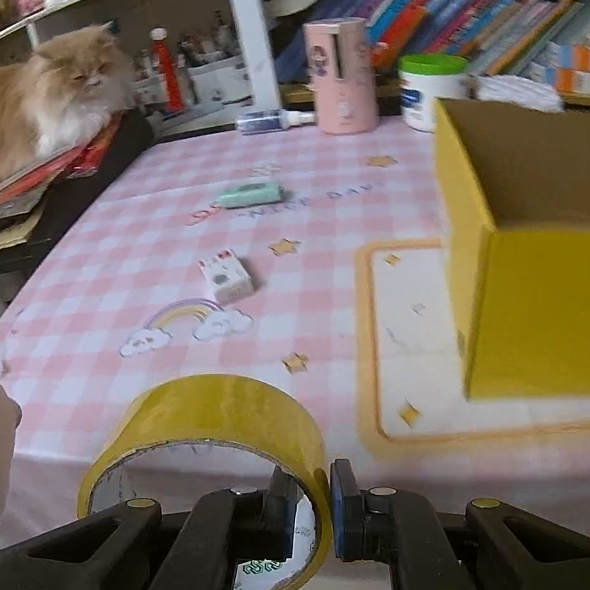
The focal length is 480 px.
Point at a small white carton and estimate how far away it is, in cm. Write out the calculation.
Position in the image: (226, 279)
Edge pixels: (207, 285), (246, 269)
Size in pixels = √((246 - 207)² + (285 - 269)²) = 42 px
Real size ≈ 3.3 cm
Depth = focal length · real size / size in pixels = 480 · 3.3 / 42 = 37.7 cm
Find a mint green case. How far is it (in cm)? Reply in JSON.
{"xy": [253, 195], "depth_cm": 47.1}
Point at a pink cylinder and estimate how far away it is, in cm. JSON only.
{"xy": [342, 80], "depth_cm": 54.4}
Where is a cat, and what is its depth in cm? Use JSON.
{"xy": [28, 108], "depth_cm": 55.2}
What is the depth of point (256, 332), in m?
0.342
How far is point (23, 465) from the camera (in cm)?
29.7
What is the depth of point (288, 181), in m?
0.516
